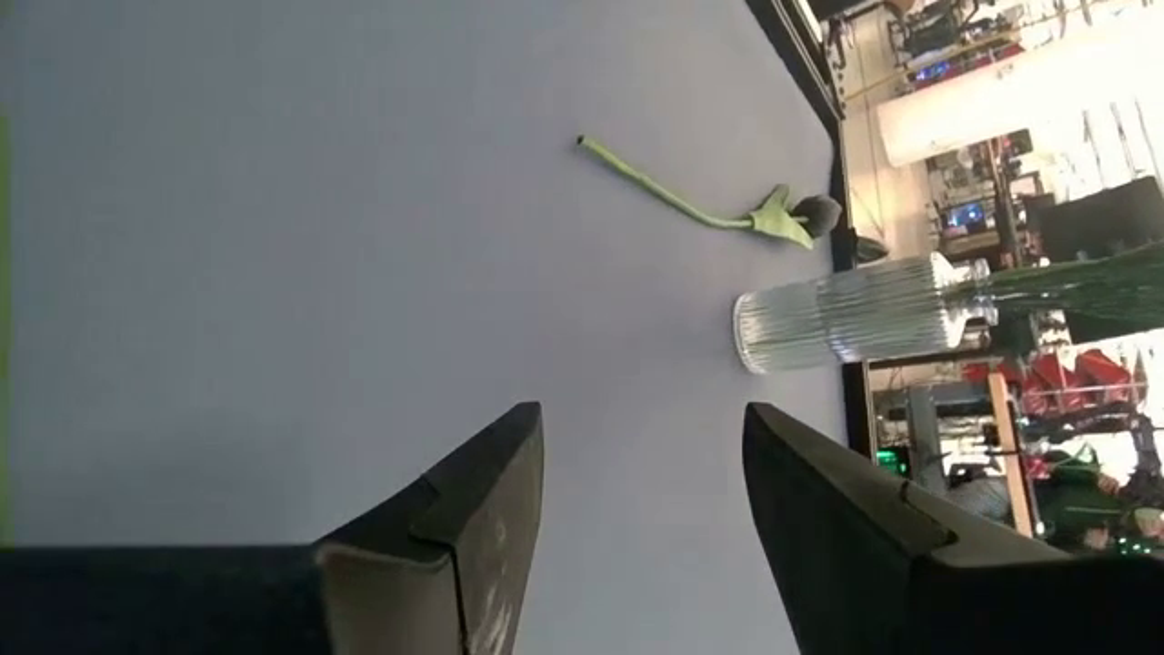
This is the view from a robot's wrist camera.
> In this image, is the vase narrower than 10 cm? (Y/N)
Y
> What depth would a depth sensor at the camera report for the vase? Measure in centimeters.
31.9 cm
